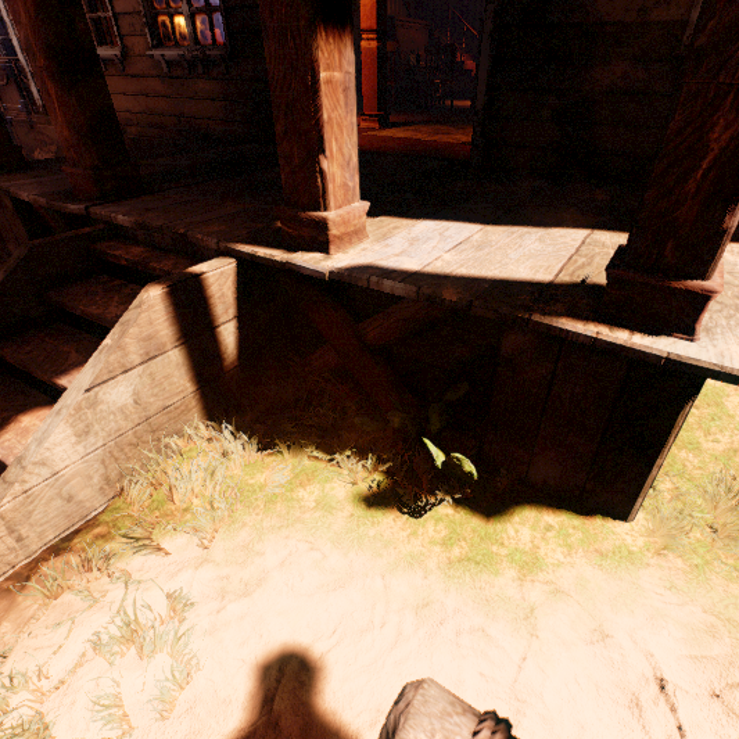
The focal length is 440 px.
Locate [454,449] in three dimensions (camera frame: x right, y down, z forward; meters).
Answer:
(0.49, 0.47, 2.48)

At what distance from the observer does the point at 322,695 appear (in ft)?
4.92

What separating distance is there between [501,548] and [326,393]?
146 centimetres

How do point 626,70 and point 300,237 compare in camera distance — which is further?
point 626,70

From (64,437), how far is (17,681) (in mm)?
914

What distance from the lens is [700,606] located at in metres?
1.68

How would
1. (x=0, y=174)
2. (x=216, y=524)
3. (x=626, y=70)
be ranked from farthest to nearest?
(x=0, y=174) > (x=626, y=70) > (x=216, y=524)

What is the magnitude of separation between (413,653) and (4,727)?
139 centimetres

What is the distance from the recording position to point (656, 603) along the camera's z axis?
1714mm

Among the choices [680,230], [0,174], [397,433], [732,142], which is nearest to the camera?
[732,142]

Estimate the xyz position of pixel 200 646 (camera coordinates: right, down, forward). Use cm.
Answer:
(-63, 105, 166)

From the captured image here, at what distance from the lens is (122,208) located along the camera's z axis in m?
3.13

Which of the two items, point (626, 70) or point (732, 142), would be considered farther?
point (626, 70)

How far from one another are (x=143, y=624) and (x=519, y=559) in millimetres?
1553

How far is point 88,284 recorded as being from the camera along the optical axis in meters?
2.93

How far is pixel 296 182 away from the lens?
229 cm

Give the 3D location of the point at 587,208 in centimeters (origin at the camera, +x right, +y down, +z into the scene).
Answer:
(151, -110, 304)

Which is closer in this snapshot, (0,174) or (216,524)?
(216,524)

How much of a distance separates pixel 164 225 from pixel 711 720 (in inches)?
136

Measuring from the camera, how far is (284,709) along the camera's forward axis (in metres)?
1.47

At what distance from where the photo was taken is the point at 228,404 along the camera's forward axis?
9.13ft

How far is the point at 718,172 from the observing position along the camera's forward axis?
53.0 inches

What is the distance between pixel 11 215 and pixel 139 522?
346cm
